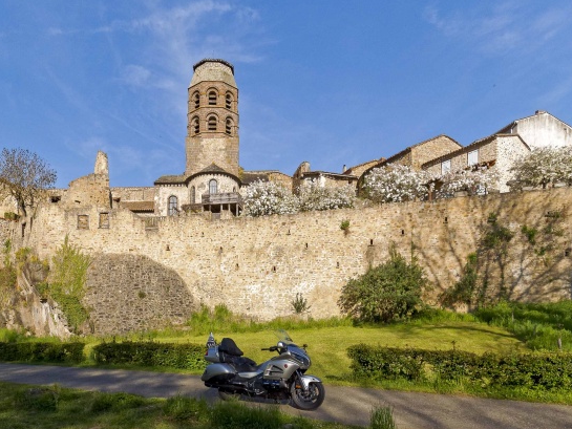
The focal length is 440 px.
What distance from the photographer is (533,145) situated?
3872cm

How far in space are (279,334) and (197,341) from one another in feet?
34.1

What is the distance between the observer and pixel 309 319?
75.9 ft

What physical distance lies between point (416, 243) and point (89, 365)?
1646 cm

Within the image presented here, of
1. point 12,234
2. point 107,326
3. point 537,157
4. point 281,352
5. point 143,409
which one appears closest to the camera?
point 143,409

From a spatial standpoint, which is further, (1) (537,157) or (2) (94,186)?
(2) (94,186)

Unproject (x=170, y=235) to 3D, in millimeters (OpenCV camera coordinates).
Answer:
(-6773, 1229, 24442)

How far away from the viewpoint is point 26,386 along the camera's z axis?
28.7 feet

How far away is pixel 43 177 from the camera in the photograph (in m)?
30.9

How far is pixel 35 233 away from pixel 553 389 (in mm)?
24278

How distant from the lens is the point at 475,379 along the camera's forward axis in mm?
9583

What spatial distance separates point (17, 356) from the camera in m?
14.2

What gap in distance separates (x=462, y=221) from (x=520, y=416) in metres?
15.8

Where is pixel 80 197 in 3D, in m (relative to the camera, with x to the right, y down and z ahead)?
(-20.28, -1.64, 40.42)

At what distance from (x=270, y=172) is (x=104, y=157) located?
20599 millimetres

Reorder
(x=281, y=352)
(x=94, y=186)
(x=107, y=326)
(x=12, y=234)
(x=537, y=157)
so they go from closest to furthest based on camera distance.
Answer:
(x=281, y=352) < (x=107, y=326) < (x=12, y=234) < (x=537, y=157) < (x=94, y=186)

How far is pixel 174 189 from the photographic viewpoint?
1825 inches

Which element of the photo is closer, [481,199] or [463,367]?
[463,367]

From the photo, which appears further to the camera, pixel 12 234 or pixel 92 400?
pixel 12 234

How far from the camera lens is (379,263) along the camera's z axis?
913 inches

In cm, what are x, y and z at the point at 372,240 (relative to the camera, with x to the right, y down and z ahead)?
(433, 142, 2364)

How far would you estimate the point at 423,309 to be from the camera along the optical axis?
21.4 metres

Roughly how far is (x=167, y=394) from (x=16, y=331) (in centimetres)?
1794
